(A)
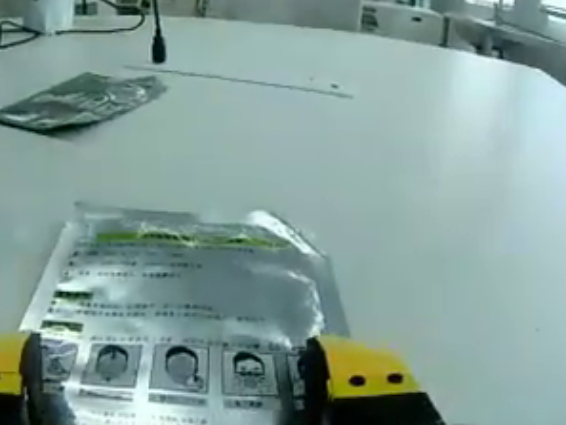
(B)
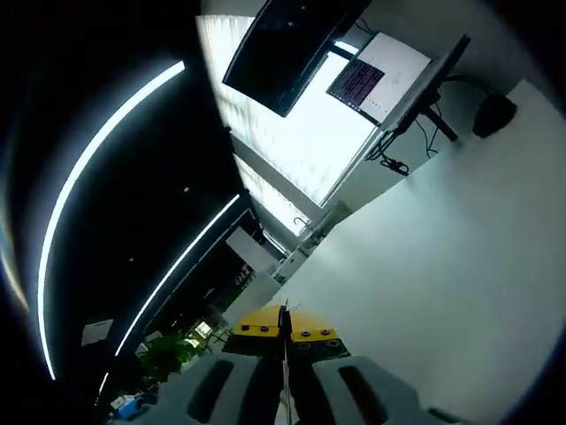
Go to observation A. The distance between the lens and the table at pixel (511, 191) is 10.2 inches.
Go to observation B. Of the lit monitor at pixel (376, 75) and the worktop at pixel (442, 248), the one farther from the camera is the lit monitor.
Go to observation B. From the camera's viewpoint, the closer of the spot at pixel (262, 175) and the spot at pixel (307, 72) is the spot at pixel (307, 72).
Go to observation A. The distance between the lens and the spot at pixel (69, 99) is 12.6 inches.
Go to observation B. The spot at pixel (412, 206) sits 12.3 inches from the camera.
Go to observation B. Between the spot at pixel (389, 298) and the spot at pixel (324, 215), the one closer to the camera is the spot at pixel (389, 298).
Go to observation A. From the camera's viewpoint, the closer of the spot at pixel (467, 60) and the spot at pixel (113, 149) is the spot at pixel (113, 149).
